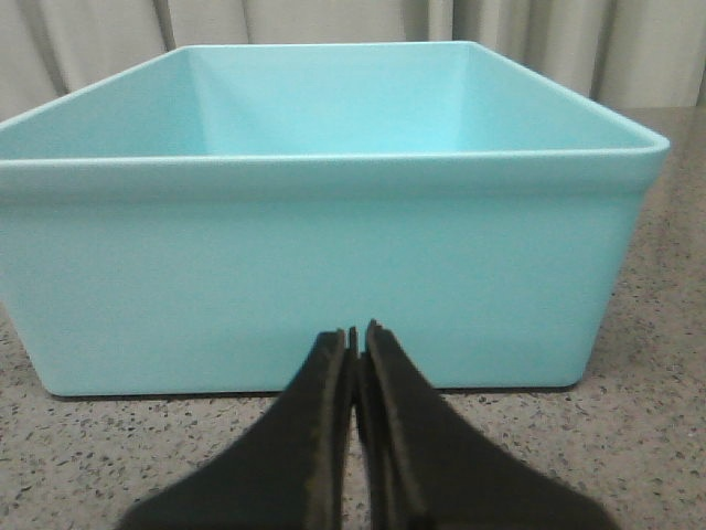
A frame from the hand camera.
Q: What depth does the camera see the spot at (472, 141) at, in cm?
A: Roughly 41.6cm from the viewpoint.
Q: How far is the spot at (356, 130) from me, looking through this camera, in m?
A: Its depth is about 0.474m.
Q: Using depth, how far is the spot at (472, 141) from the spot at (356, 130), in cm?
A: Around 10.8cm, point to point.
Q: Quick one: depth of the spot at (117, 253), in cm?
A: Depth: 18.3cm.
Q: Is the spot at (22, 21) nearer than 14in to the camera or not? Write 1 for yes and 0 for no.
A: 0
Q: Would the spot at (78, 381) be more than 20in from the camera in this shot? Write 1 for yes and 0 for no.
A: 0
